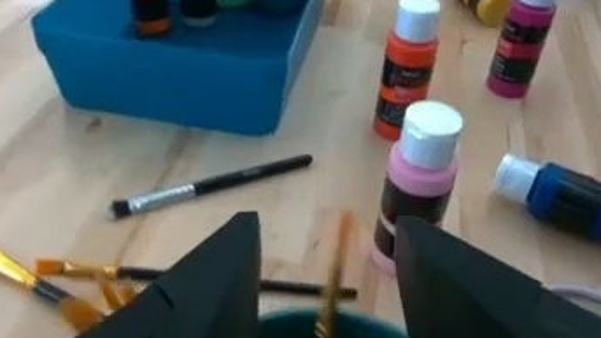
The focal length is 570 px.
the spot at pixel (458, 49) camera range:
51.4 centimeters
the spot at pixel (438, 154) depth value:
26.4 centimeters
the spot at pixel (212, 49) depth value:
48.7 centimeters
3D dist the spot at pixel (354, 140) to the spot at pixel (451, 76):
12.8 centimeters
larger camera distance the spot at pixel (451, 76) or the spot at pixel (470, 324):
the spot at pixel (451, 76)
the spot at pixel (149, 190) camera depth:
35.9 centimeters
